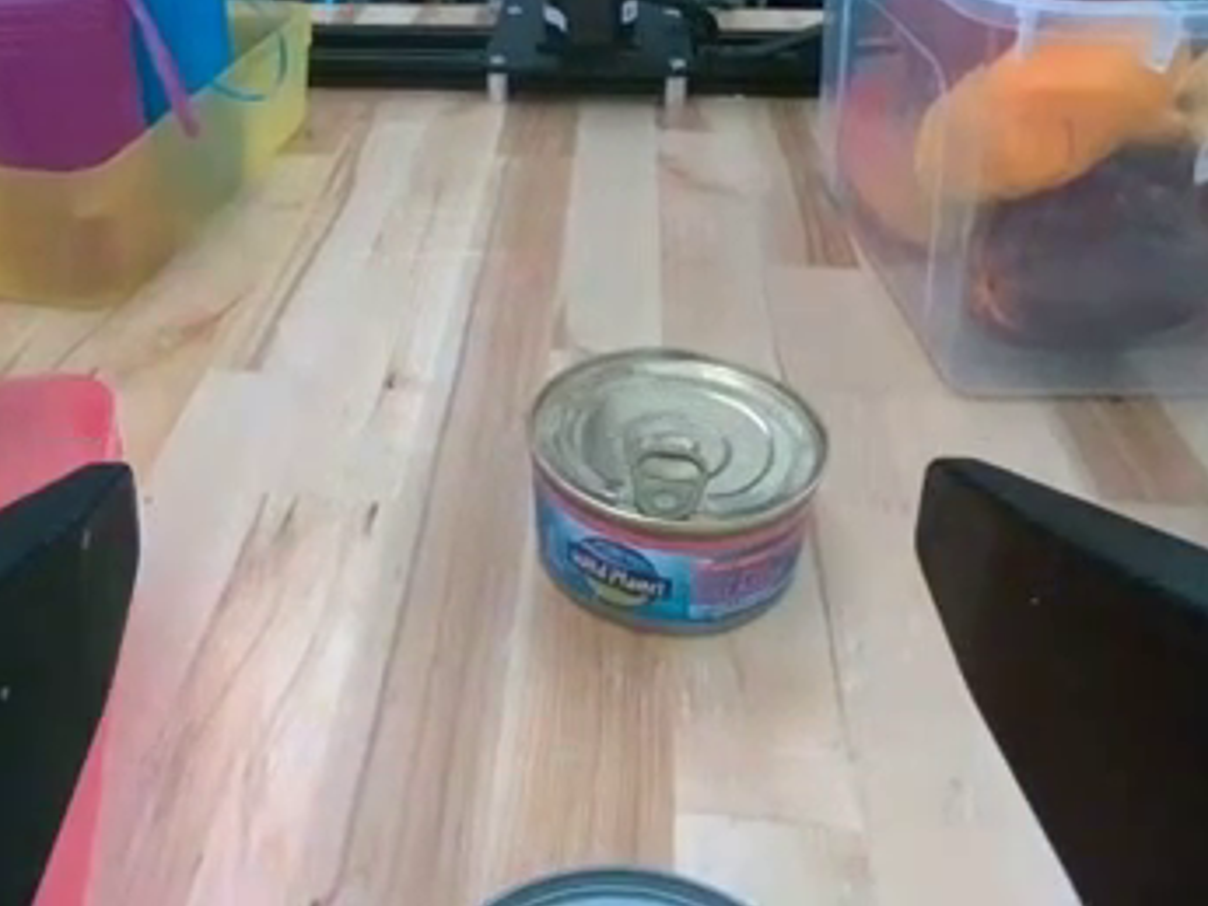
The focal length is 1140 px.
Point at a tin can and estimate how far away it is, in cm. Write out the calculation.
Position in the image: (674, 442)
Edges: (535, 457), (806, 527)
Apparent size = √((806 - 535)² + (527 - 457)²) = 280 px
True size ≈ 7.8 cm
Distance = focal length × true size / apparent size = 1140 × 7.8 / 280 = 31.8 cm
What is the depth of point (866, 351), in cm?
44.6
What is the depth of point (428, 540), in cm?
36.2
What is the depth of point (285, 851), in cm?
26.9
